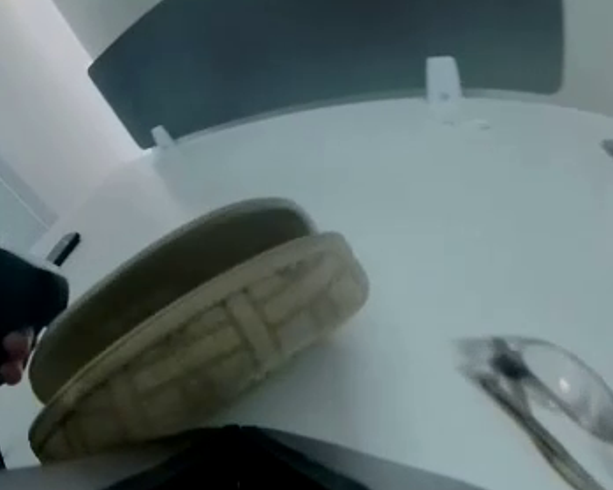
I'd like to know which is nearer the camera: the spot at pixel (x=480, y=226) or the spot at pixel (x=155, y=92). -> the spot at pixel (x=480, y=226)
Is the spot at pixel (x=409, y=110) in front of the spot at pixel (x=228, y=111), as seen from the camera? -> yes
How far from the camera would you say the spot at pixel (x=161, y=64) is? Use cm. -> 40.0 cm
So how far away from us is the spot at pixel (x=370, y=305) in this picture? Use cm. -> 15.4 cm
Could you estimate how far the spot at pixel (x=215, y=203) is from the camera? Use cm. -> 28.6 cm
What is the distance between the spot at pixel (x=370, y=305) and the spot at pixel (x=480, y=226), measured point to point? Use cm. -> 9.8 cm
